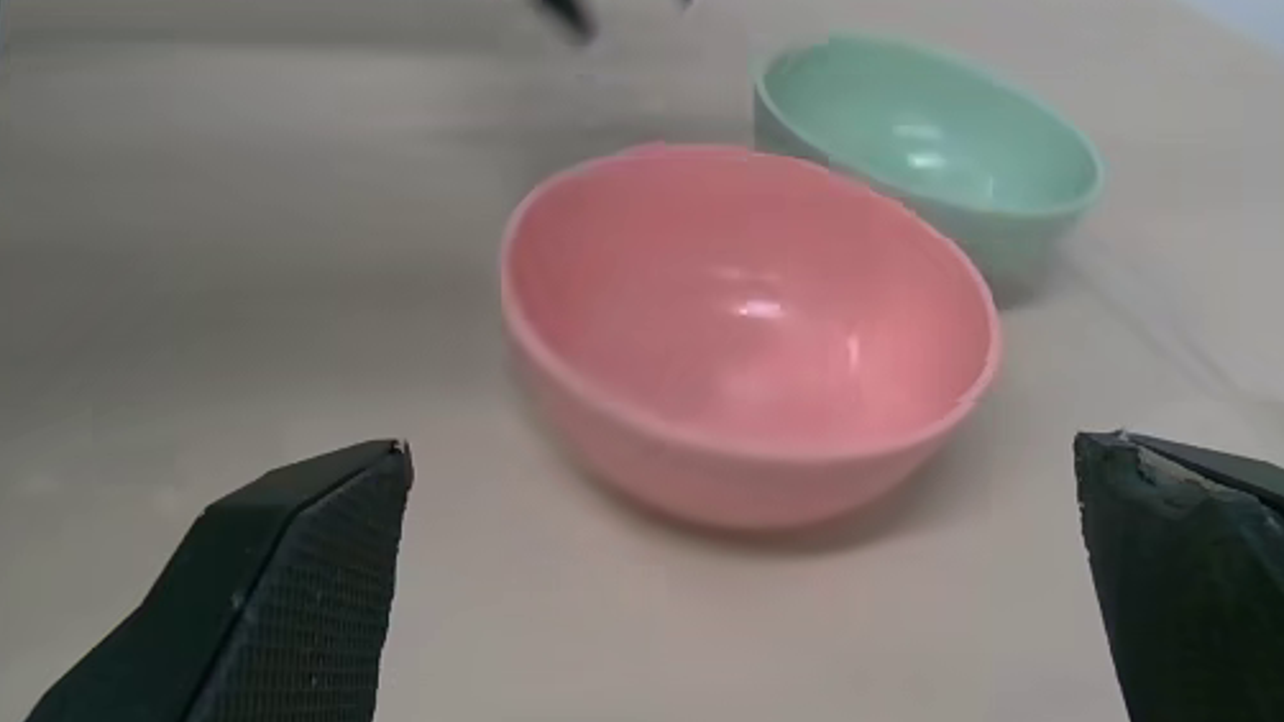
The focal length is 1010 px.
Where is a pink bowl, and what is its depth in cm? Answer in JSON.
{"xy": [743, 336], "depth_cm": 32.3}
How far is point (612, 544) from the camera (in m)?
0.259
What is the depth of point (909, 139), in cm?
42.9
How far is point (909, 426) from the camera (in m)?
0.293
